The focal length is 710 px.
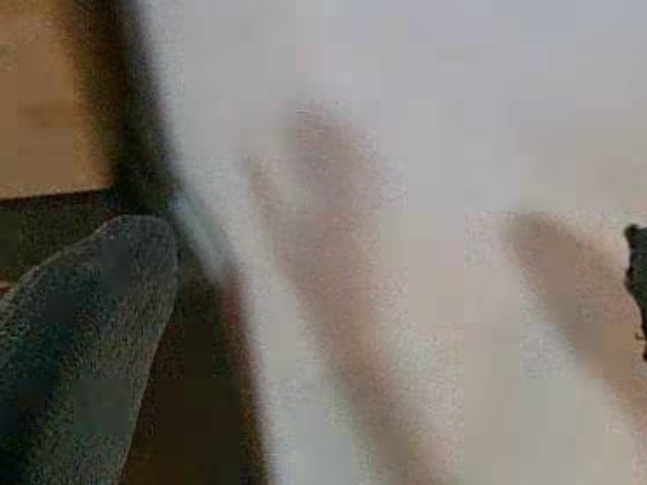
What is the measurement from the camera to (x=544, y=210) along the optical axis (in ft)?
0.547

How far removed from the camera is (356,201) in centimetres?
28.6

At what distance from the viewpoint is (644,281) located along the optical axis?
0.319 feet

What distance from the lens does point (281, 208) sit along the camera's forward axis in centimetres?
37.6

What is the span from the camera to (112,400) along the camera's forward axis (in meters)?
0.081

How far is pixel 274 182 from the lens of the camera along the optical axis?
1.223 feet

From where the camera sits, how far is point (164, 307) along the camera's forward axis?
0.102 meters

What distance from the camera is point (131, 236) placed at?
3.60 inches
